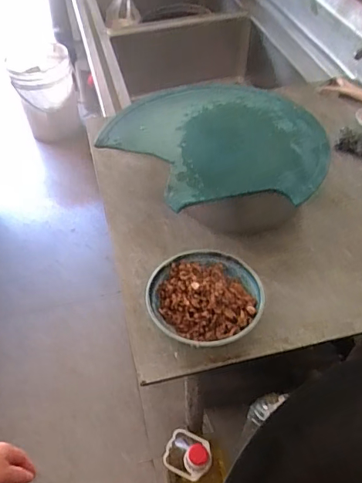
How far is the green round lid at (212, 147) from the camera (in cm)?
64.1
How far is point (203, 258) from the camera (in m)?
0.543
